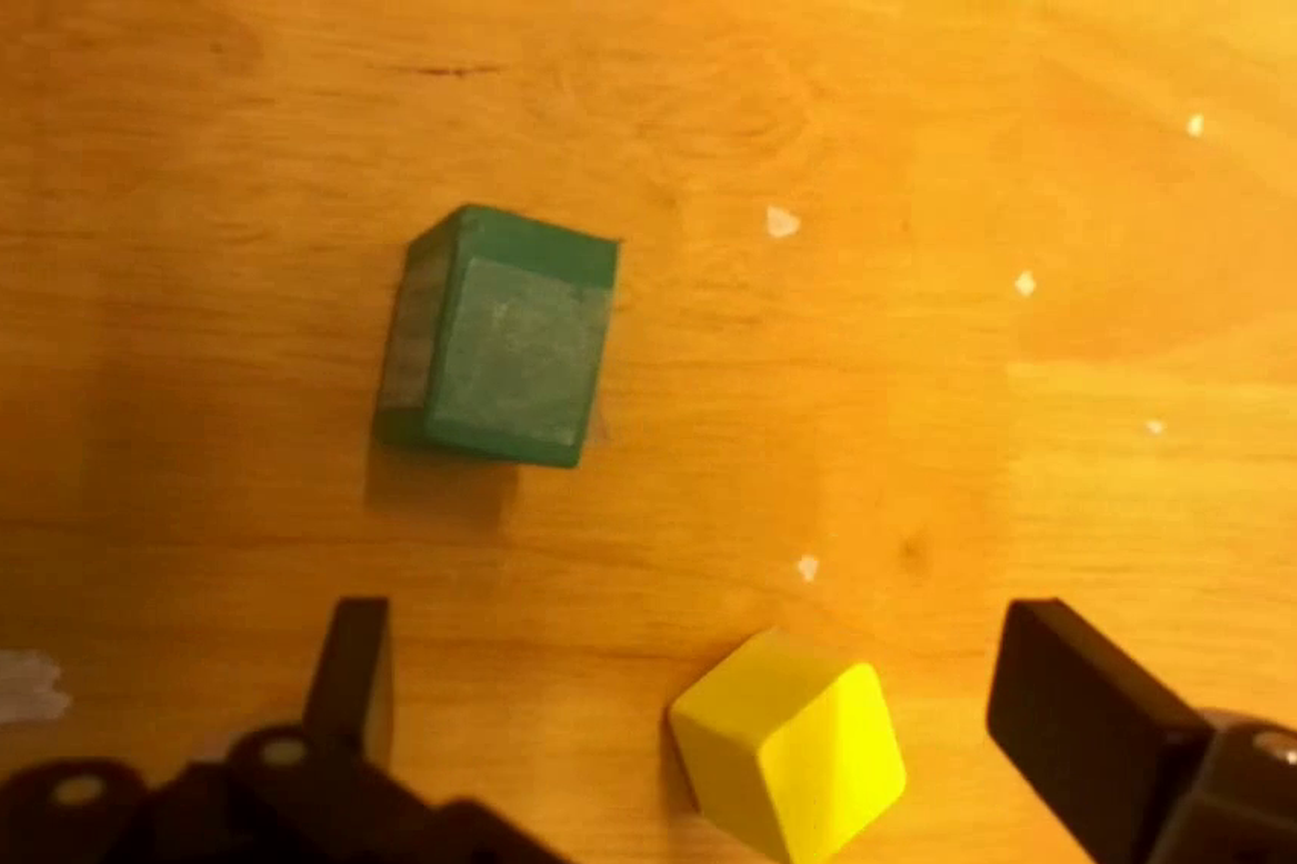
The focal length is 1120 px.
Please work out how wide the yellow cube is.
4.8 centimetres
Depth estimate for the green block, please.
19.1 centimetres
